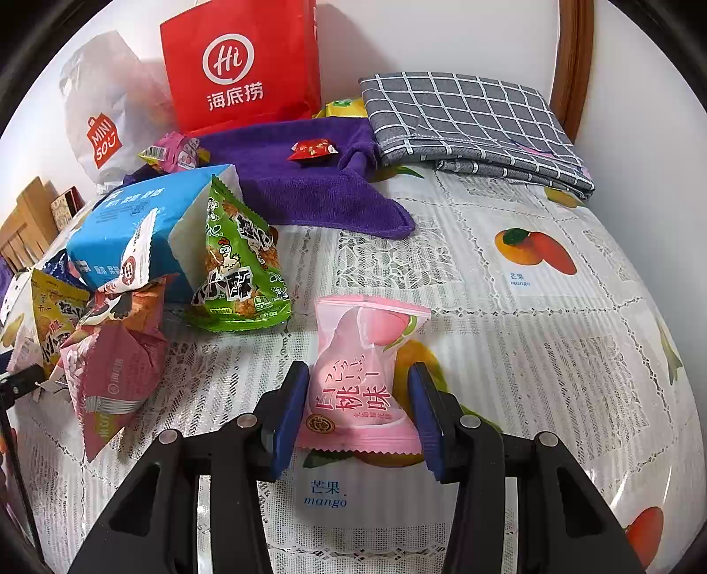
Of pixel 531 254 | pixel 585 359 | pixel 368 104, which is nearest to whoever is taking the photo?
pixel 585 359

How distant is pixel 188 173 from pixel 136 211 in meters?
0.05

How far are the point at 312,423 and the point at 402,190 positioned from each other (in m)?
0.21

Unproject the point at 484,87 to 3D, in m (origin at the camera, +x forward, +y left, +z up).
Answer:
(0.310, -0.208, 0.351)

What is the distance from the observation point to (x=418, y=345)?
13.6 cm

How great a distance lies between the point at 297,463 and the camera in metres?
0.10

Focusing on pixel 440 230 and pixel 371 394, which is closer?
pixel 371 394

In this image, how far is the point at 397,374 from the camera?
125 millimetres

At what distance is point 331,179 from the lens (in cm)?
17.7

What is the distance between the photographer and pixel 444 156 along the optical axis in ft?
0.83

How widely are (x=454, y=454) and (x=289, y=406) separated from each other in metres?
0.05

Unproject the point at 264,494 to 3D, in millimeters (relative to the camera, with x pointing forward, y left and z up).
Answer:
(86, 39, -79)

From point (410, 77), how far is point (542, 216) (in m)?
0.30

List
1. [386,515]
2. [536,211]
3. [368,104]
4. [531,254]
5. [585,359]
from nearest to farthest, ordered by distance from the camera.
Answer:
1. [386,515]
2. [585,359]
3. [531,254]
4. [536,211]
5. [368,104]

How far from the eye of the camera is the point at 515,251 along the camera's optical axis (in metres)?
0.18

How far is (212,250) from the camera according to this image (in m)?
0.12

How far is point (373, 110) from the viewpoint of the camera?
0.934 ft

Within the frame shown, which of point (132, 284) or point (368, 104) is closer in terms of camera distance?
point (132, 284)

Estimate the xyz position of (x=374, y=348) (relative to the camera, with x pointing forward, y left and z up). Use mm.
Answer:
(109, -6, -19)

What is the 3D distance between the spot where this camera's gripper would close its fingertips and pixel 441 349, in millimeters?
43

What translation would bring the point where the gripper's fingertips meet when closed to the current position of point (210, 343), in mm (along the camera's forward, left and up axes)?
(7, 84, 13)

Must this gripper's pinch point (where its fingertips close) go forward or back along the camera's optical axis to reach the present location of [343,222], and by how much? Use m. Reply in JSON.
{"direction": "forward", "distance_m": 0.065}

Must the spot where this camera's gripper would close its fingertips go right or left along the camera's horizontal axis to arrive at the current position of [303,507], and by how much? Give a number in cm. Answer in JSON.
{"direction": "left", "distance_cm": 2.3}

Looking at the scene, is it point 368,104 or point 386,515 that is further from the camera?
point 368,104

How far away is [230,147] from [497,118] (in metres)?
0.41

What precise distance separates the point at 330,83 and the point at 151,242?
42.7 cm

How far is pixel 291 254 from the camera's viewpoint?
0.18m
